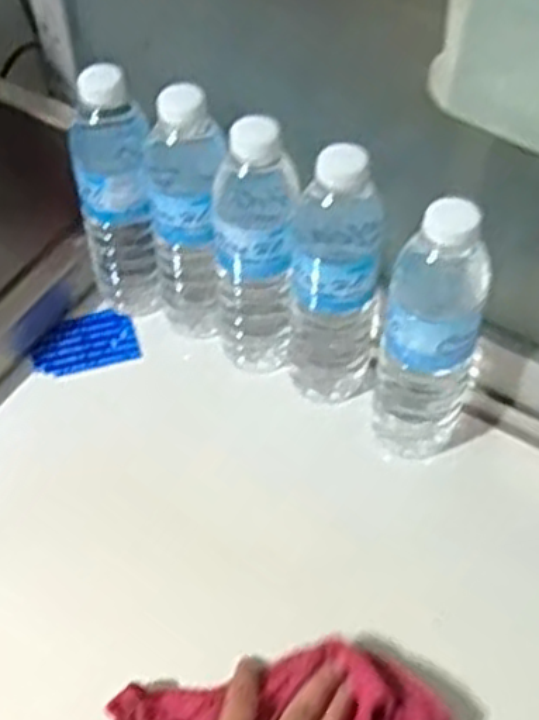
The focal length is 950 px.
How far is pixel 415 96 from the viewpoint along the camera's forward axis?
62.8 centimetres

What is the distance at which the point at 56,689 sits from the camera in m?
0.623

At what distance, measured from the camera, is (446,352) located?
61.8 centimetres

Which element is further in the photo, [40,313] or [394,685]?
[40,313]

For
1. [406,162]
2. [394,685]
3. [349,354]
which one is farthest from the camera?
[349,354]

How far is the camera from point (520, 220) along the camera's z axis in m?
0.671

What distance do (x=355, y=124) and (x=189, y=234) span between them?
139mm

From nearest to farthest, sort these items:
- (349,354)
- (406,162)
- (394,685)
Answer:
(394,685) < (406,162) < (349,354)

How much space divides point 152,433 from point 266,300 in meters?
0.137

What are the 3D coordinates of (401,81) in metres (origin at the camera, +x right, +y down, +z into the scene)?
(0.081, -0.173, 0.630)

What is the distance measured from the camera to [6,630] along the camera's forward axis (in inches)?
25.31

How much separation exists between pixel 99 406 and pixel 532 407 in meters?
0.325

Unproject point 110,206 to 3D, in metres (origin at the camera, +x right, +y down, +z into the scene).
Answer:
(-0.117, -0.111, 0.706)

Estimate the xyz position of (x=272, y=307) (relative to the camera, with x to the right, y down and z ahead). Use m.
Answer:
(0.001, -0.037, 0.704)

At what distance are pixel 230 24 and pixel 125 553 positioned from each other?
37.7 cm

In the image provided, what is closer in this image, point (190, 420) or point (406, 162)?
point (406, 162)

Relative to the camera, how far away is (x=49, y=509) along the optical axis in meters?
0.698

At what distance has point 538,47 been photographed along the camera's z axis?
1.760ft

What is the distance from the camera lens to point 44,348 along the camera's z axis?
0.771 metres

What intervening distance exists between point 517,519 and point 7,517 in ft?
1.217

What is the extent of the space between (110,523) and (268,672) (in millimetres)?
185

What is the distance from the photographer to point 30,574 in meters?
0.669

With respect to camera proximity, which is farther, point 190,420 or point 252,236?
point 190,420
